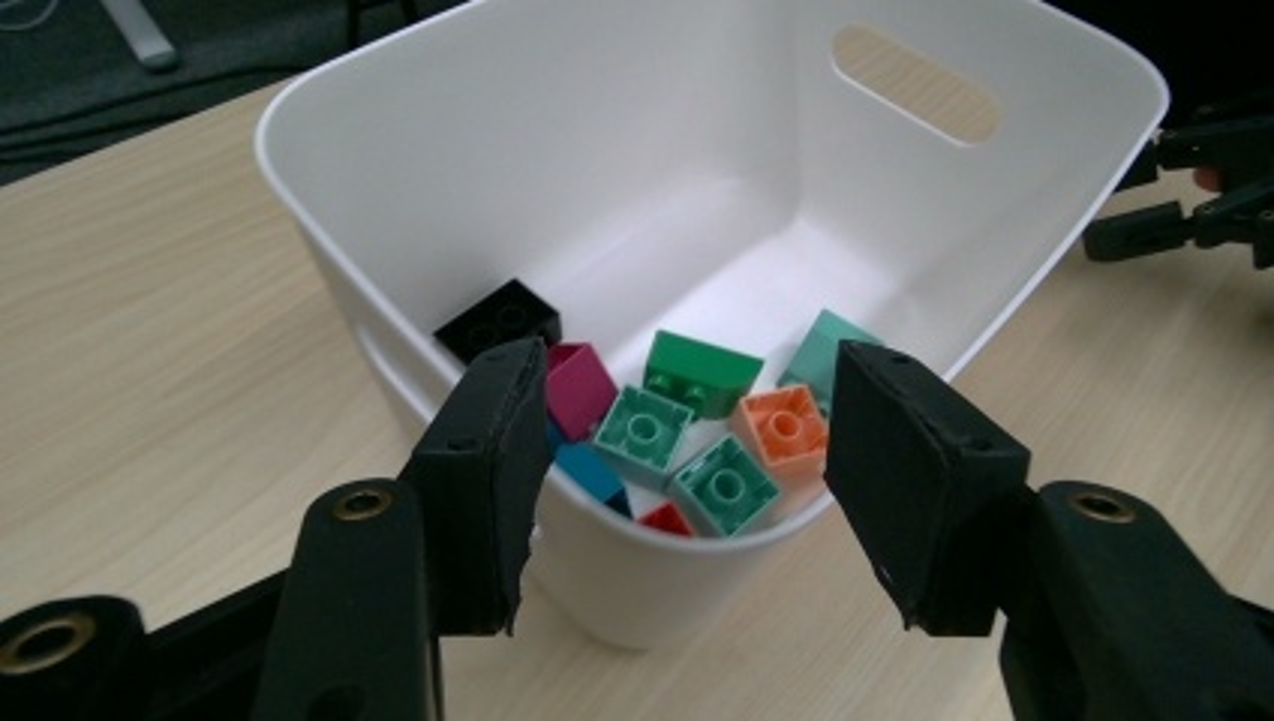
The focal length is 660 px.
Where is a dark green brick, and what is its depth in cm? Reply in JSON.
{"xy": [701, 371], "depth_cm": 27.0}
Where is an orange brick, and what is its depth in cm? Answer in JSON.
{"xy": [782, 425], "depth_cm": 26.6}
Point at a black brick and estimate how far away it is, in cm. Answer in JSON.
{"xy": [497, 319], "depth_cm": 29.0}
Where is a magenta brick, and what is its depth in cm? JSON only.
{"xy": [581, 389], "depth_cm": 27.1}
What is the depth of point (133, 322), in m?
0.30
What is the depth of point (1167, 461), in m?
0.31
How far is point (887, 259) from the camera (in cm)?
34.4
